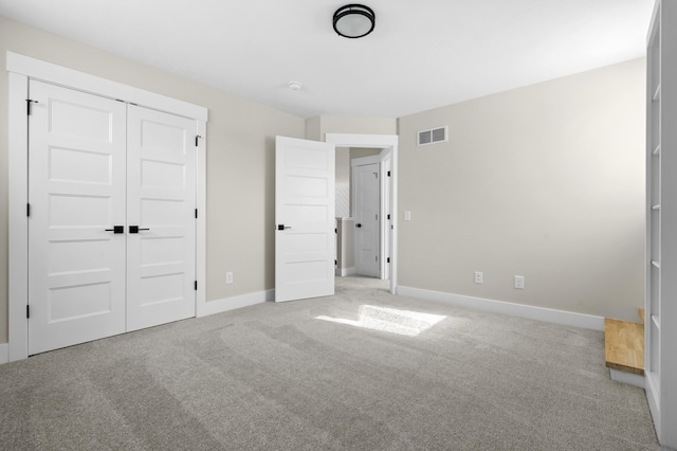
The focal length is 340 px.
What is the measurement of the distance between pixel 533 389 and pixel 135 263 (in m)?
3.20

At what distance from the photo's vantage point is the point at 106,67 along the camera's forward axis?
9.42ft

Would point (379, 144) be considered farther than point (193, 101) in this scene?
Yes

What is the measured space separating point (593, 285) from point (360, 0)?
3.15 meters

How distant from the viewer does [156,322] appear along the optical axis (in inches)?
126

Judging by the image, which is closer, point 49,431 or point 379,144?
point 49,431

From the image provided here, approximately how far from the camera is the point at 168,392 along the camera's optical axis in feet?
6.42

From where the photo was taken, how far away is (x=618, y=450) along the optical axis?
4.87ft

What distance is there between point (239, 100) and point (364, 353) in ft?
9.99

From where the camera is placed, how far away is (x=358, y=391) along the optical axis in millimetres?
1982

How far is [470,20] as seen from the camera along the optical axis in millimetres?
2414

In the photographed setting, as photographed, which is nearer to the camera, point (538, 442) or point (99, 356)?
point (538, 442)

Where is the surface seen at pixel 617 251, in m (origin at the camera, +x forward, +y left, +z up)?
(3.07, -2.50, -0.23)

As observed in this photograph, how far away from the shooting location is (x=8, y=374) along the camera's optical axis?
7.16 feet

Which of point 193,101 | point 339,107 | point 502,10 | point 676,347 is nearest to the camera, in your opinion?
point 676,347

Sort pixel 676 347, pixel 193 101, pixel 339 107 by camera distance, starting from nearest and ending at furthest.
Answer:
pixel 676 347, pixel 193 101, pixel 339 107

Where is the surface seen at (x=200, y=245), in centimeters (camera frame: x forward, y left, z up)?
(353, 142, -20)

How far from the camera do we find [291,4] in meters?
2.26

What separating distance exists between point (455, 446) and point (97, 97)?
3.46 m

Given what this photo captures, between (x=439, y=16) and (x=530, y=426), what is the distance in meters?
2.52

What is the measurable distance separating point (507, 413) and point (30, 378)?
2812mm

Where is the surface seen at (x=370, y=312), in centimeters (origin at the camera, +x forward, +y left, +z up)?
(368, -35, -94)

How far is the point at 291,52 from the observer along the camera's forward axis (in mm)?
2893
